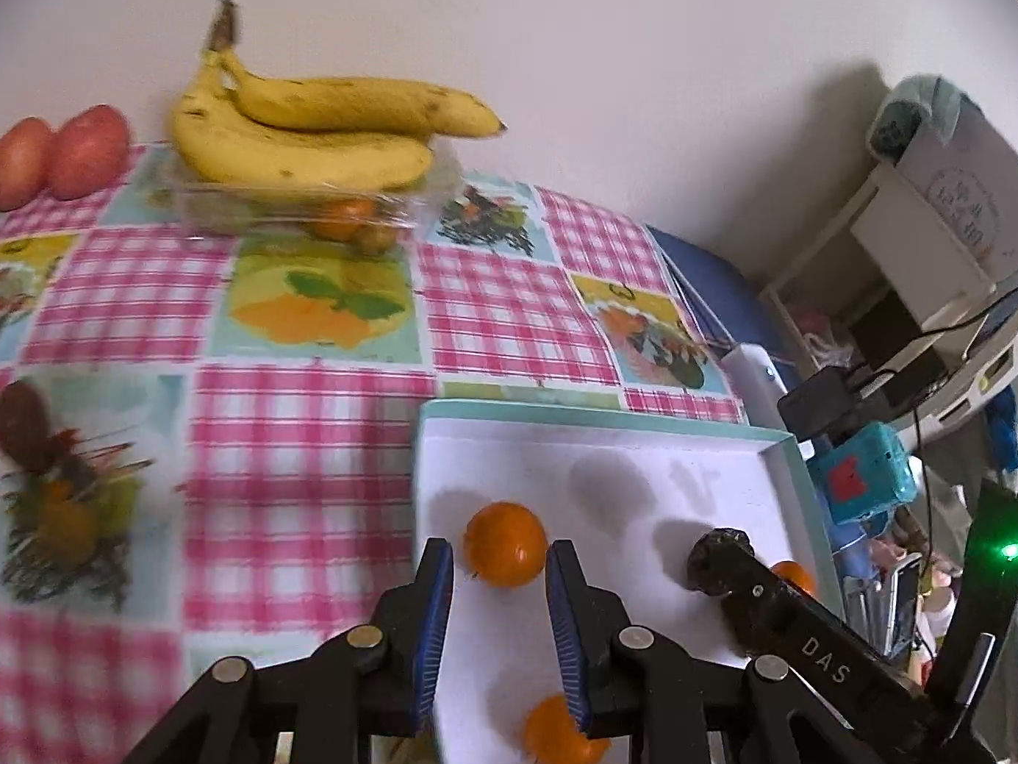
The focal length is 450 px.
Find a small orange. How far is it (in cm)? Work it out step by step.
Location: (505, 543)
Edges: (498, 585), (512, 503)
Span in the image = √((512 - 498)² + (585 - 503)²) = 83 px
Actual span ≈ 3.4 cm
Distance from the camera = focal length × actual span / span in the image = 450 × 3.4 / 83 = 18.4 cm
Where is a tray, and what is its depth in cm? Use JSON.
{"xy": [631, 487], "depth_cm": 24.6}
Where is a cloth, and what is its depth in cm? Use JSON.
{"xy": [239, 414], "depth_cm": 18.4}
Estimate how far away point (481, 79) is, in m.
0.294
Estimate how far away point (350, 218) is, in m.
0.233
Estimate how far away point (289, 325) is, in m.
0.214
